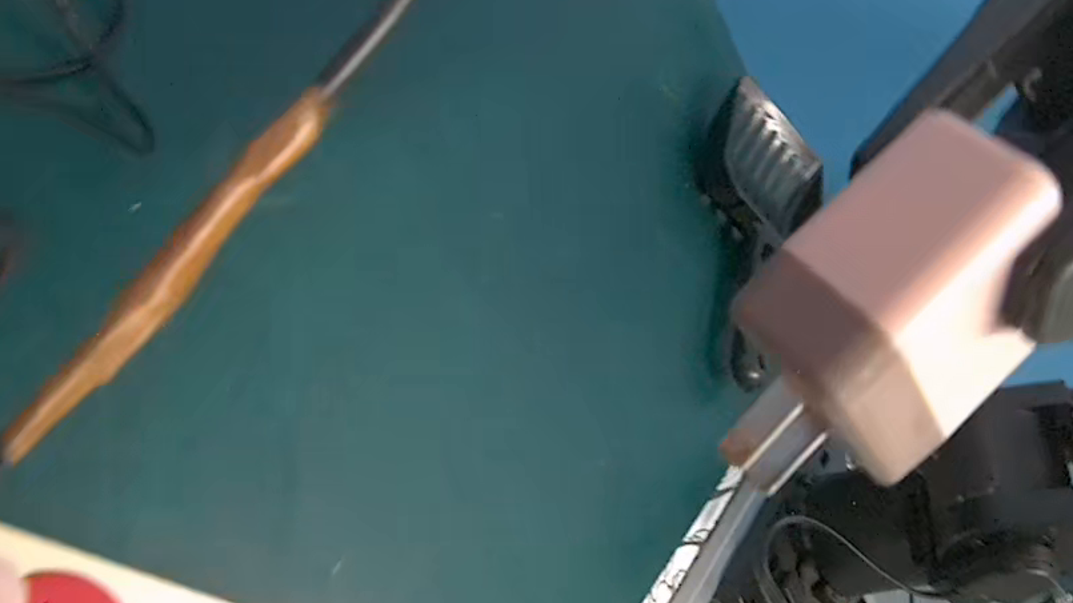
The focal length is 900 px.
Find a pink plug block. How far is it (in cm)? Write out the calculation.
Location: (876, 302)
Opposite edges: (802, 401), (1045, 169)
Apparent size = √((1045 − 802)² + (401 − 169)²) = 336 px
Real size ≈ 4.4 cm
Depth = focal length × real size / apparent size = 900 × 4.4 / 336 = 11.8 cm
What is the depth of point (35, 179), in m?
0.234
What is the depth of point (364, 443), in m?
0.289
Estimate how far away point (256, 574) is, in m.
0.247
